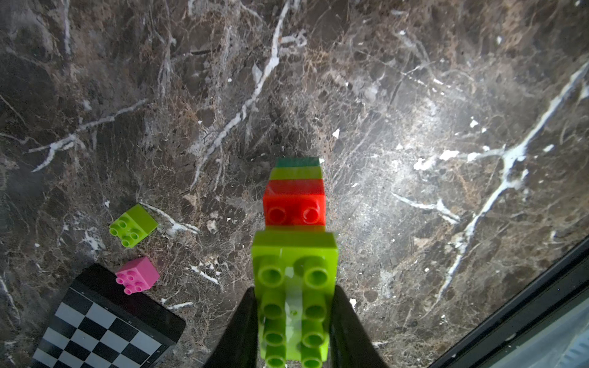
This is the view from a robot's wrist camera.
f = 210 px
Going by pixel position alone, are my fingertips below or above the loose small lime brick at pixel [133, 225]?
The fingertips appear below the loose small lime brick at pixel [133, 225] in the photo.

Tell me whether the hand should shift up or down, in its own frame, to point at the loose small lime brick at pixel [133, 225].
Move down.

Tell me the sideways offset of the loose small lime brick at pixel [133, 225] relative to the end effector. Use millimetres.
163 millimetres left.

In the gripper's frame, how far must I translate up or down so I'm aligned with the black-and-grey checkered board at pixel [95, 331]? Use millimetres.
It's 204 millimetres down.

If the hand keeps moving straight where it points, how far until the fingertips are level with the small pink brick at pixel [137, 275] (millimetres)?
Around 106 millimetres to go.

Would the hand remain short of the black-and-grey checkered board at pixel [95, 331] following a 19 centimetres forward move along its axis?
No.

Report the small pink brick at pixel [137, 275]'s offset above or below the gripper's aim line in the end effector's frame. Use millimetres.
Move 116 millimetres down.

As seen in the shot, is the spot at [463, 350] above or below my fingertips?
In the shot, the spot at [463, 350] is below the fingertips.

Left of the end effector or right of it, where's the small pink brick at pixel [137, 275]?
Left!

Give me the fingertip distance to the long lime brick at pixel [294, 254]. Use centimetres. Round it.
Around 3 centimetres, I'd say.

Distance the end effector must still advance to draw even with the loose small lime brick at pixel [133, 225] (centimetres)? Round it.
Still 11 centimetres.

